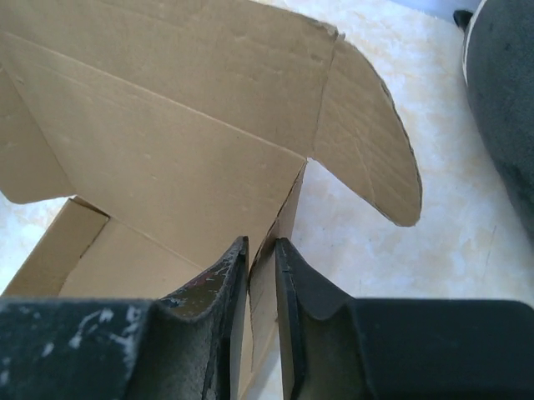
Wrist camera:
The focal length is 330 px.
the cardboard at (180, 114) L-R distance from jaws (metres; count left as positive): +0.04
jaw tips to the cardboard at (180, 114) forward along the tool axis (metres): 0.07
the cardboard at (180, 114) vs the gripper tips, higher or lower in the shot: higher
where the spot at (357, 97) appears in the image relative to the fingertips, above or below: above
